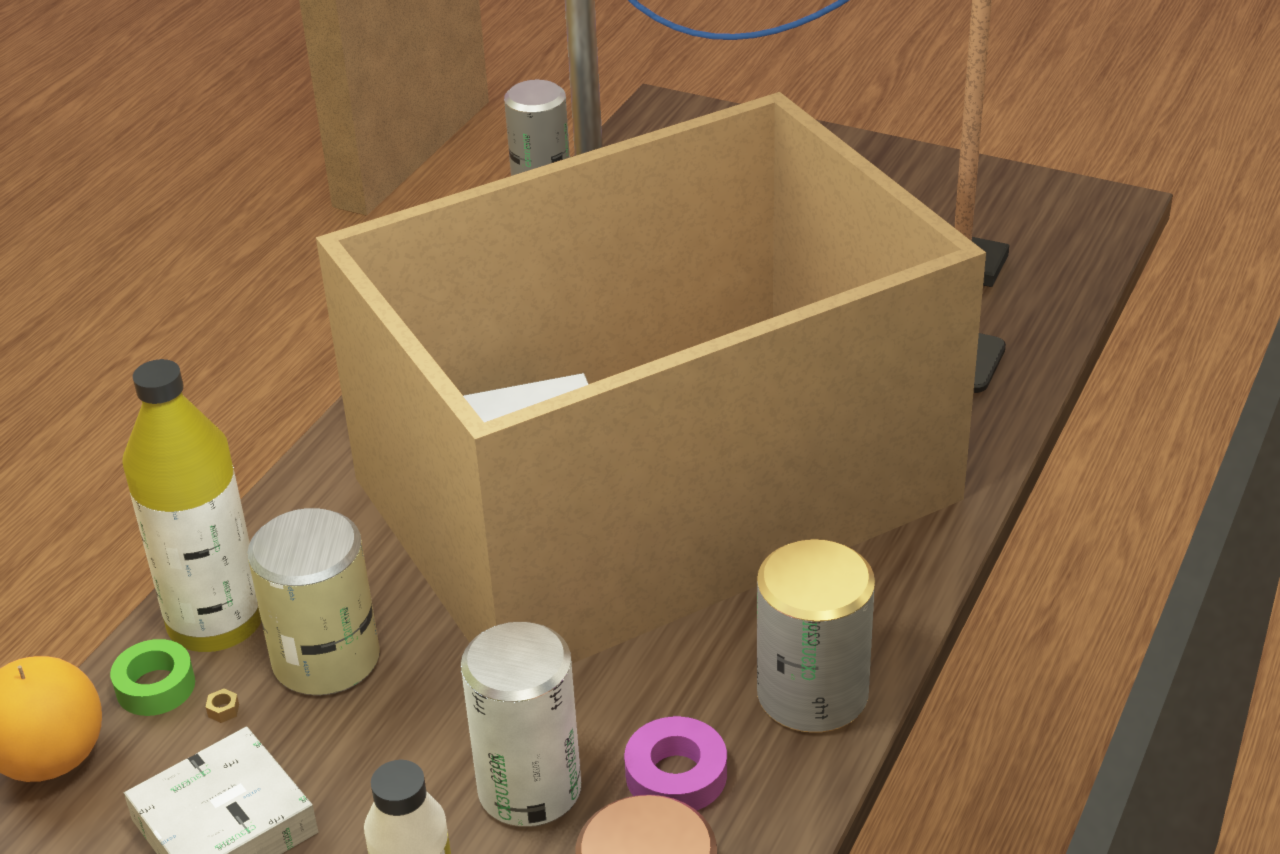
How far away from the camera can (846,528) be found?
1.399 m

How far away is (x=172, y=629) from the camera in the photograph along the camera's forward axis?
135.1 cm

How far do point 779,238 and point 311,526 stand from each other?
47.1 centimetres

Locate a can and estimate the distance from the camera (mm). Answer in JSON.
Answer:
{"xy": [522, 723], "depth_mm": 1158}

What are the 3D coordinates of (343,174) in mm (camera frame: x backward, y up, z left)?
(-3308, 429, 503)

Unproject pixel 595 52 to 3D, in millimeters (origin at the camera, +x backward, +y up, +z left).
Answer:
(-1710, 328, 39)

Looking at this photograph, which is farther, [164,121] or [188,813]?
[164,121]

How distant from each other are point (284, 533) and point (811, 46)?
8.765 feet

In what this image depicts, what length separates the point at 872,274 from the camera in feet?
4.702

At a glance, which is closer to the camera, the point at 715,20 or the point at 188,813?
the point at 188,813

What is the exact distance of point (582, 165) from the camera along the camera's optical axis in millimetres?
1421

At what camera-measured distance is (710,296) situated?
155.6cm

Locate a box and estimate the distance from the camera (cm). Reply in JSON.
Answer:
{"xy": [223, 803], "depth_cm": 120.9}

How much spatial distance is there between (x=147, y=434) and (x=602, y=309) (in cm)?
39.5

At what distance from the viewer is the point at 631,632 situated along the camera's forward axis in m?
1.344

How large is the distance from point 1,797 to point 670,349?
61.4 cm

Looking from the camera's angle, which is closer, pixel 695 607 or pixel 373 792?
pixel 373 792

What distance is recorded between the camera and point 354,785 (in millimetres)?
1254

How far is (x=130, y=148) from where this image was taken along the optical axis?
11.661ft
